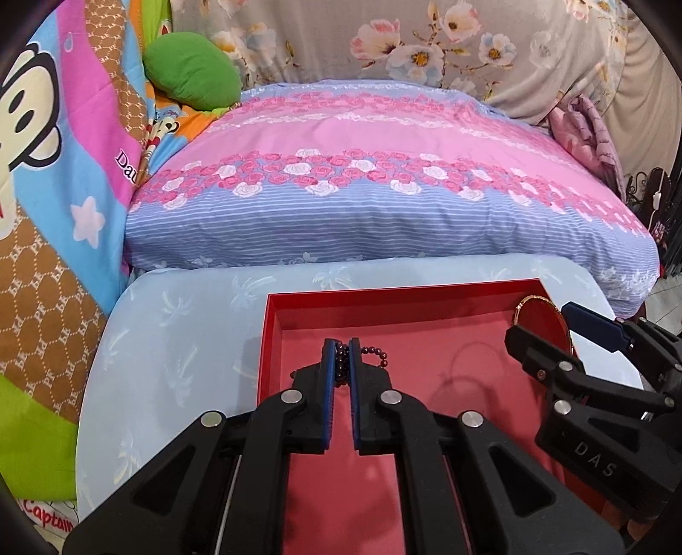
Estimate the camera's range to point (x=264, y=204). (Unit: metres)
0.28 m
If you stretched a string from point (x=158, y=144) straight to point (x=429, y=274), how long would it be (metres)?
0.51 m
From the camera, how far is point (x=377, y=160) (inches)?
14 in
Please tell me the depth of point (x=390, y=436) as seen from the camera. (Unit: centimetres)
6 cm
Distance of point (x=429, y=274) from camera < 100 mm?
no
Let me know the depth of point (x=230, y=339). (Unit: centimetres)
21 cm
